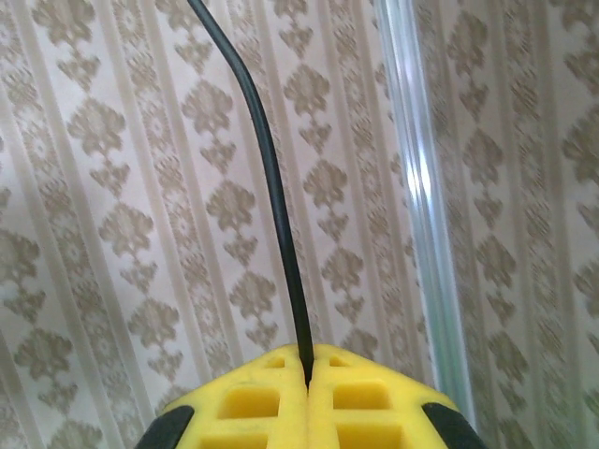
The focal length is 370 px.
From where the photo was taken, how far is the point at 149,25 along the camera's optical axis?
46.2 centimetres

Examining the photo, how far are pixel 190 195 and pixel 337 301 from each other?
27.1 centimetres

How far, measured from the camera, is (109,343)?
1.618 feet

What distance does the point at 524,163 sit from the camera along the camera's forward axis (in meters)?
0.389

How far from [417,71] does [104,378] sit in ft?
2.012

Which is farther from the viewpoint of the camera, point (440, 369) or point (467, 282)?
point (440, 369)

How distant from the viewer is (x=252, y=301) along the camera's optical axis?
0.535 meters

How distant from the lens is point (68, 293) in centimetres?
47.4

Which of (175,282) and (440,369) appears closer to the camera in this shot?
(175,282)

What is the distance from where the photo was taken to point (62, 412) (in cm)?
48.8

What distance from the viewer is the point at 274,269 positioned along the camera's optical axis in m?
0.538

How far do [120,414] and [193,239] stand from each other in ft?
0.876

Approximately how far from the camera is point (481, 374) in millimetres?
558

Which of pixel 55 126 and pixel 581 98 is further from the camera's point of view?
pixel 55 126

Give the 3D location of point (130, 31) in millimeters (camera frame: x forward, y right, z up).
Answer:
(457, -217, 244)

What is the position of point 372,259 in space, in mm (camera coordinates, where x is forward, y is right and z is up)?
(573, 109, -55)

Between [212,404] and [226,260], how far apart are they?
46.4 centimetres

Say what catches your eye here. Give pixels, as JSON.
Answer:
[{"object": "black cable", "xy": [282, 234]}]
